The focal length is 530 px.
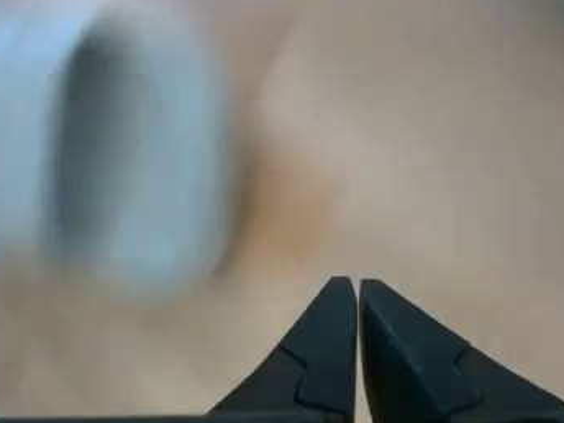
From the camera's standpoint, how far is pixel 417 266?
172mm

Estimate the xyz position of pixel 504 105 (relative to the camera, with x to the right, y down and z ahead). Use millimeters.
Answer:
(67, -32, 156)

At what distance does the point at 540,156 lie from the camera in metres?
0.15

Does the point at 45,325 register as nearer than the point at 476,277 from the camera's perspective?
No

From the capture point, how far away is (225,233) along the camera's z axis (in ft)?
0.71

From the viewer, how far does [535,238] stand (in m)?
0.15

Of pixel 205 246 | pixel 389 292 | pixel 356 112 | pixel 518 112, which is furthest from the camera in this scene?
pixel 205 246

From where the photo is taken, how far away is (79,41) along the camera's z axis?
0.20 metres

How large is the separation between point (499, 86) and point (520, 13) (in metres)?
0.02

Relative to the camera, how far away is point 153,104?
22.8 cm

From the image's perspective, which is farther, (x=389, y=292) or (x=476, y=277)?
(x=476, y=277)

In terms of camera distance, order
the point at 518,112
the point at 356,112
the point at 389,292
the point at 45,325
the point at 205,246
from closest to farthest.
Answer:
1. the point at 389,292
2. the point at 518,112
3. the point at 356,112
4. the point at 205,246
5. the point at 45,325

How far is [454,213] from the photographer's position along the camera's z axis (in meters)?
0.17

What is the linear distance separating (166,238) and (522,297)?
139 mm

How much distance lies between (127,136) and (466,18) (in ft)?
0.46

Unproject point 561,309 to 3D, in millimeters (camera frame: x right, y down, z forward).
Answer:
(80, 28, 147)

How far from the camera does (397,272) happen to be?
0.577 ft

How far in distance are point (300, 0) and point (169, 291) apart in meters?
0.13

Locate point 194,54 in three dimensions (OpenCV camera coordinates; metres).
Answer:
(-0.037, -0.066, 0.227)

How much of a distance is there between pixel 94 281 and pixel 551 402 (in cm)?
23.8

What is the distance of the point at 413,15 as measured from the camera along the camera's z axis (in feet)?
0.56

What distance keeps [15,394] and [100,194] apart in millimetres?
154

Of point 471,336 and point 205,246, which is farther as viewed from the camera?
point 205,246
